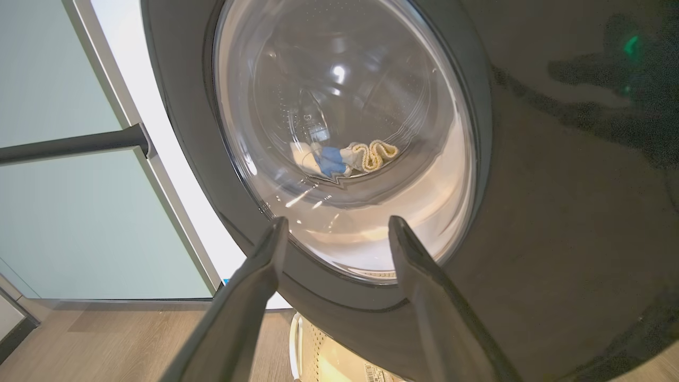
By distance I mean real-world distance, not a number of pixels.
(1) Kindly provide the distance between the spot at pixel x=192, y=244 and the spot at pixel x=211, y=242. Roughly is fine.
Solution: Estimated: 5 cm.
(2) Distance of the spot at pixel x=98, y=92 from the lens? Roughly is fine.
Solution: Maybe 35 cm.
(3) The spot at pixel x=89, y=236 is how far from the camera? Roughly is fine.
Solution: Depth: 50 cm.
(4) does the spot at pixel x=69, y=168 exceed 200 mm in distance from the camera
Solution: Yes
